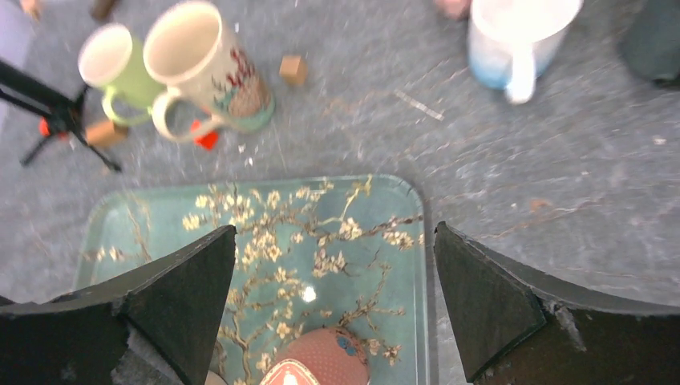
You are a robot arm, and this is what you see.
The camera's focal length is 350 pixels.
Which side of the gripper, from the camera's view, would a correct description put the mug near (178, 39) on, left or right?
left
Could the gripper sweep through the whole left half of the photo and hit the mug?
yes
